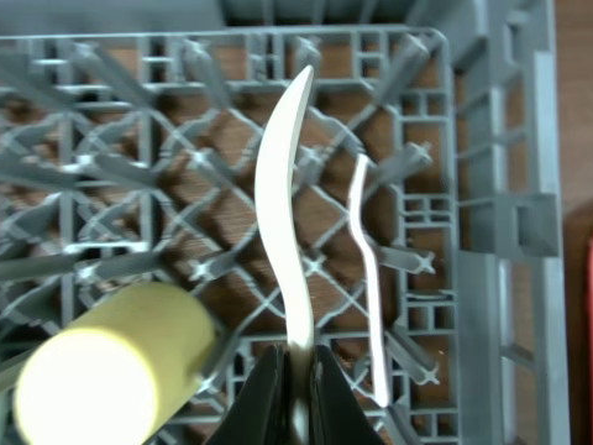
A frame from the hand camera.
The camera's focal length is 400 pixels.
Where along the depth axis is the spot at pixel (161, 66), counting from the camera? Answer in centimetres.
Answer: 26.4 cm
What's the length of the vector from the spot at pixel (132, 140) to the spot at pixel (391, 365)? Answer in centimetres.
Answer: 22.6 cm
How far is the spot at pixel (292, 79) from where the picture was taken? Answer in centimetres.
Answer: 27.1 cm
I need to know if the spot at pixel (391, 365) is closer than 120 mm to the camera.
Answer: No
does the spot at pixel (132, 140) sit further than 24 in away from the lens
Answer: No
